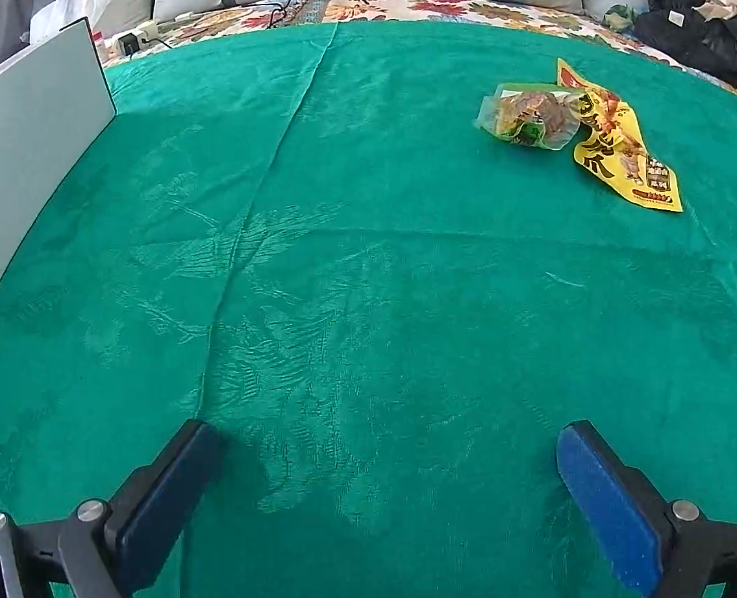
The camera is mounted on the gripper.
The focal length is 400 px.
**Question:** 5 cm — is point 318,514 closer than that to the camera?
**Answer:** no

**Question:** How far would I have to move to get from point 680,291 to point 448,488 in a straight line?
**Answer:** About 13.6 cm, straight-line.

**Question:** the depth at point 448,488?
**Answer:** I'd estimate 10.1 cm.

